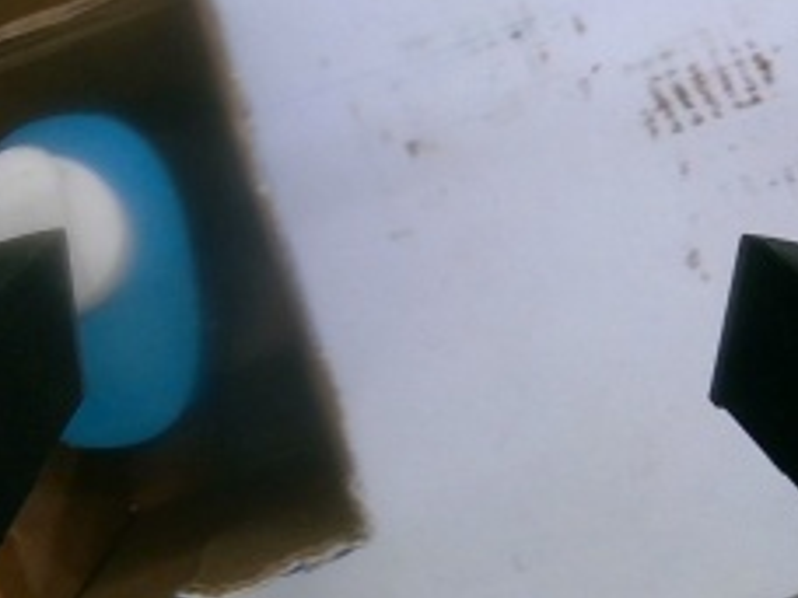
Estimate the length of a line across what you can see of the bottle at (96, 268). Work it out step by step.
Actual size ~ 8.1 cm
Opposite edges: (22, 127), (176, 418)
Size in pixels = sqrt((176 - 22)**2 + (418 - 127)**2) = 329 px
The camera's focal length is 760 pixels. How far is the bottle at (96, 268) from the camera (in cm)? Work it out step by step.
Depth = focal length * actual size / size in pixels = 760 * 8.1 / 329 = 18.7 cm
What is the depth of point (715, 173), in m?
0.365
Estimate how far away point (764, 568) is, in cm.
35.0
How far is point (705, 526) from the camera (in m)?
0.350
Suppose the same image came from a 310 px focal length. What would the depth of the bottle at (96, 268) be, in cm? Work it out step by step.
Depth = focal length * actual size / size in pixels = 310 * 8.1 / 329 = 7.6 cm
